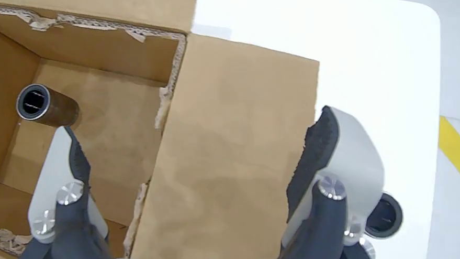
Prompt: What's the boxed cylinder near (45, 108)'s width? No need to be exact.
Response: The estimated width of the boxed cylinder near (45, 108) is 5 centimetres.

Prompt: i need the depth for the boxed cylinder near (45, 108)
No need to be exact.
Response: The boxed cylinder near (45, 108) is at a depth of 32 centimetres.

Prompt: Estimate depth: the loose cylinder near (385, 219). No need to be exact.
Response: The z-distance from the camera to the loose cylinder near (385, 219) is 26 centimetres.

